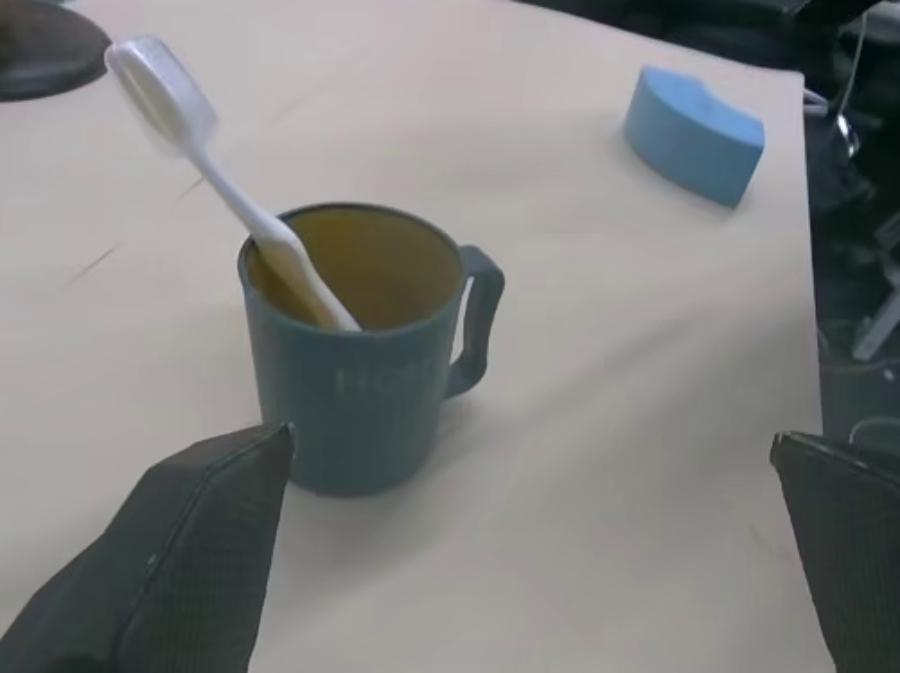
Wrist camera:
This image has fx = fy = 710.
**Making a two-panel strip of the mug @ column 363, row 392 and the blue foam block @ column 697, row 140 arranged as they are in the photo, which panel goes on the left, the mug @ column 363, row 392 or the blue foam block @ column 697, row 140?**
The mug.

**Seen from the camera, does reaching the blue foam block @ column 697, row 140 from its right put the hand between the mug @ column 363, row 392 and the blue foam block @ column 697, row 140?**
No.

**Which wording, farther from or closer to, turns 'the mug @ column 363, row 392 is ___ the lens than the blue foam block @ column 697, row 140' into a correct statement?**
Closer to.

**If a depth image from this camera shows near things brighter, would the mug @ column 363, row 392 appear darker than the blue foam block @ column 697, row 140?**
No.

